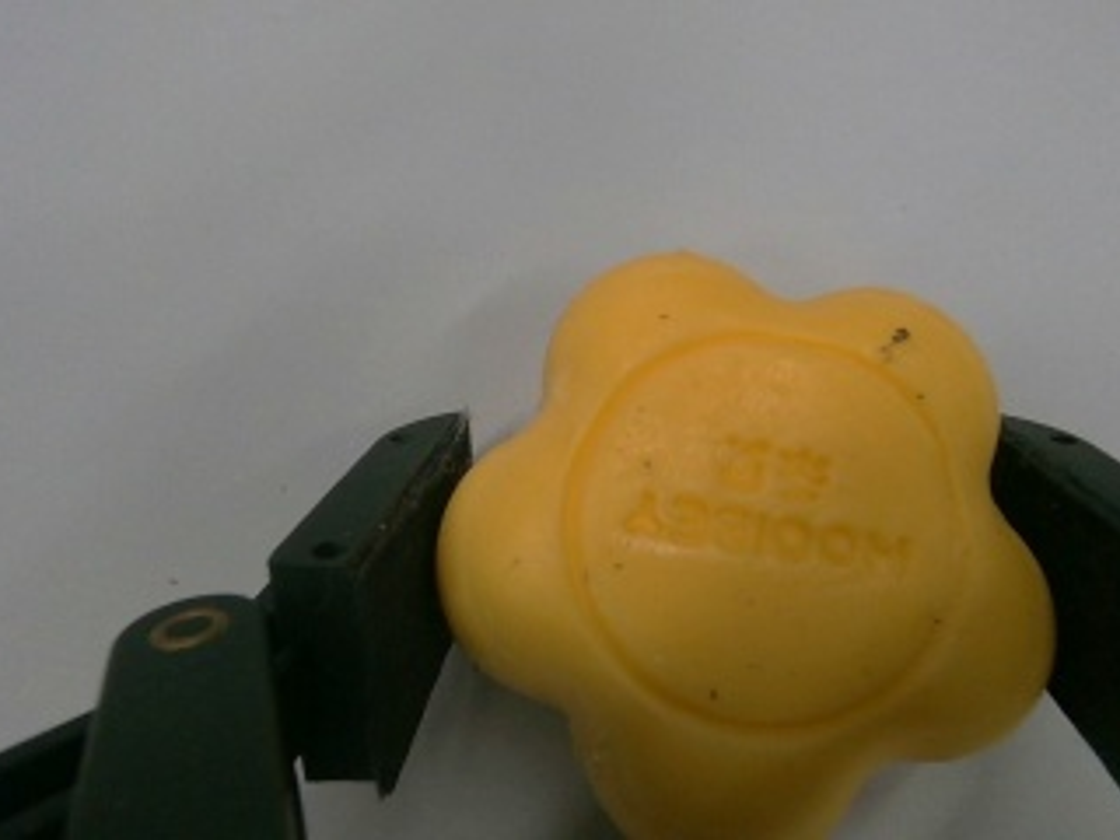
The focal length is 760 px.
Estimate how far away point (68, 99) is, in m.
0.12
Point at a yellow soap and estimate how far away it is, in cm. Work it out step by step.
Location: (740, 575)
Edge pixels: (501, 679), (992, 395)
Apparent span = √((992 - 501)² + (679 - 395)²) = 567 px
Real span ≈ 5.2 cm
Distance from the camera = focal length × real span / apparent span = 760 × 5.2 / 567 = 7.0 cm
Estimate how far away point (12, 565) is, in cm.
10.3
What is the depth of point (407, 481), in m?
0.08
